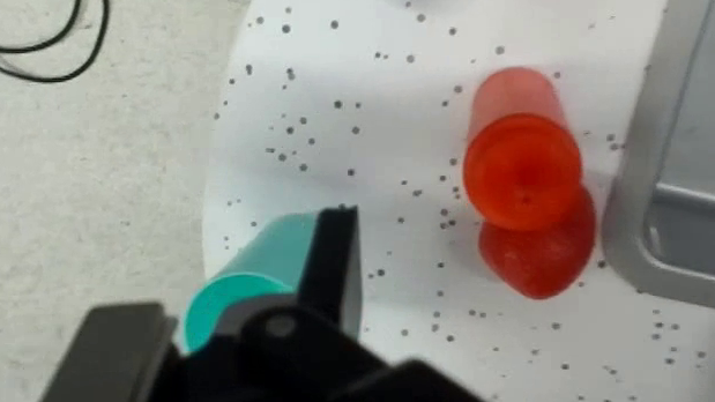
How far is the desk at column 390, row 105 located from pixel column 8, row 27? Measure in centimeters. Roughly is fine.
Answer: Around 75 cm.
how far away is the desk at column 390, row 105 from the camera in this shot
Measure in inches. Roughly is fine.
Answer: Roughly 13 in from the viewpoint.
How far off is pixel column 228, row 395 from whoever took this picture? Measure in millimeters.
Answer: About 115 mm.
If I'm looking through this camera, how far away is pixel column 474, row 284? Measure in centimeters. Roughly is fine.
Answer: Looks like 35 cm.
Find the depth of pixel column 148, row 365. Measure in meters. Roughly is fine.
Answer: Close to 0.11 m.
